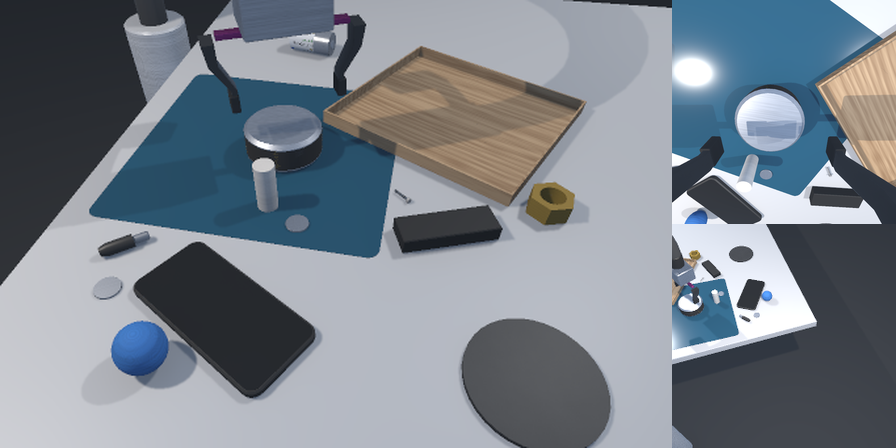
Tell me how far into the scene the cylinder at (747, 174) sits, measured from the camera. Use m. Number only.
0.171
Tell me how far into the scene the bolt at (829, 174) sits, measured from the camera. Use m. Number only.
0.220
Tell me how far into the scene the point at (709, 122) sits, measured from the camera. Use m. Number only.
0.185
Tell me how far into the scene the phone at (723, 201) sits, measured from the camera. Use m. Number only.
0.240
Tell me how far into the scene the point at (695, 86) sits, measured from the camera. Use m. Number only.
0.165
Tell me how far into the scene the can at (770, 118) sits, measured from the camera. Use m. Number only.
0.144
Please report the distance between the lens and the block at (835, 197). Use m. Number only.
0.226
